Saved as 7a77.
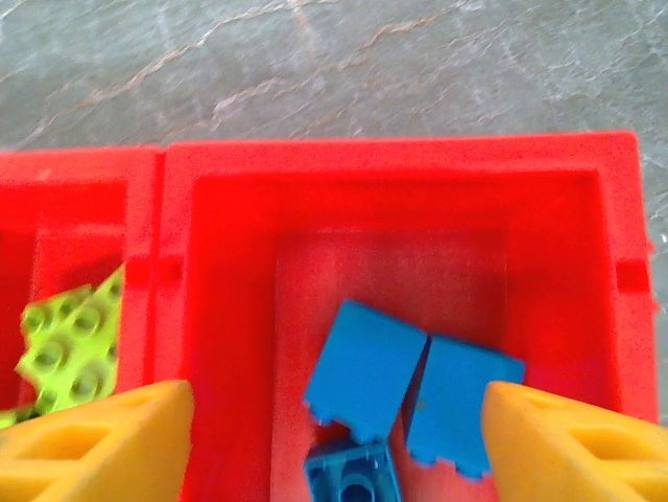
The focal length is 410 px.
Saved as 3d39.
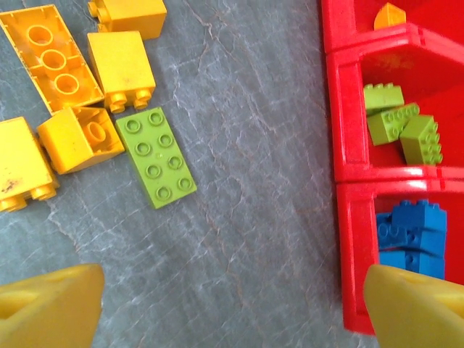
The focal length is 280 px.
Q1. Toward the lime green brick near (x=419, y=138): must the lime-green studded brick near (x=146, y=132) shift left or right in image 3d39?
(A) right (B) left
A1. (A) right

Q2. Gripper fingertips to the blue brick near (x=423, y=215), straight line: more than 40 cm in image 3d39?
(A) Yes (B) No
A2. (B) No

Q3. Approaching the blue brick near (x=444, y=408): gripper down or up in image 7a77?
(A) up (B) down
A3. (B) down

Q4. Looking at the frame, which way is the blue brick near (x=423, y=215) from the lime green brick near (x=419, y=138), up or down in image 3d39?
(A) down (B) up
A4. (A) down

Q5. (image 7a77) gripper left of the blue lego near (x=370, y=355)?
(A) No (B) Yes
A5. (B) Yes

